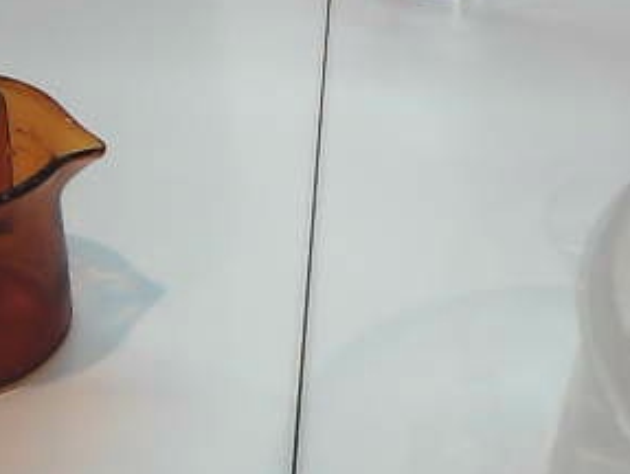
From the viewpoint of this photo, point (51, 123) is 247 millimeters away.
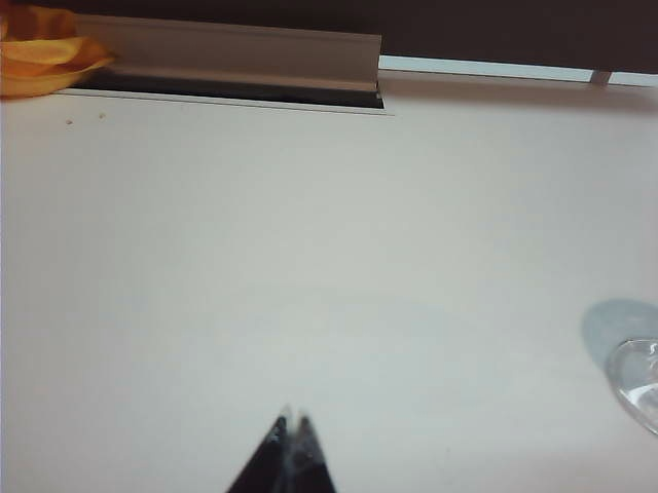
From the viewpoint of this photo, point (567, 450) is 219 millimeters away.
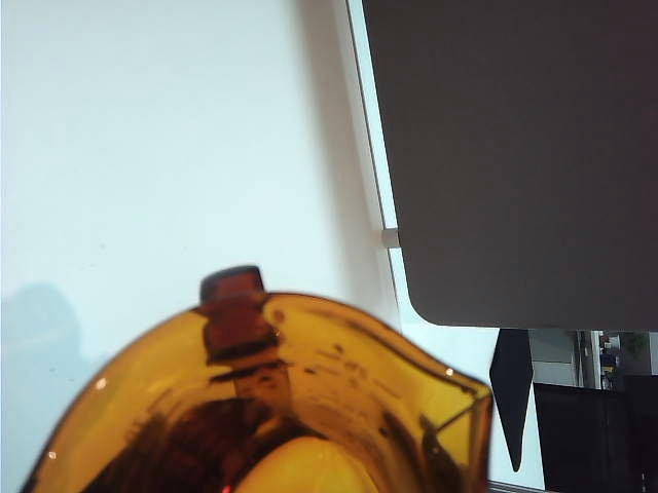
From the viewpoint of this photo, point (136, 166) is 264 millimeters away.
